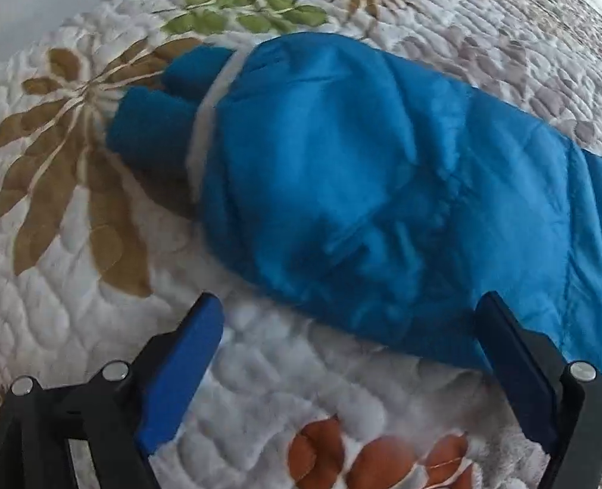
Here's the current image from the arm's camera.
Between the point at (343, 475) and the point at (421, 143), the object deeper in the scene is the point at (421, 143).
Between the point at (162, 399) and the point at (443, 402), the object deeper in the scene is the point at (443, 402).
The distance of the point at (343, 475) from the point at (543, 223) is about 13.0 cm.
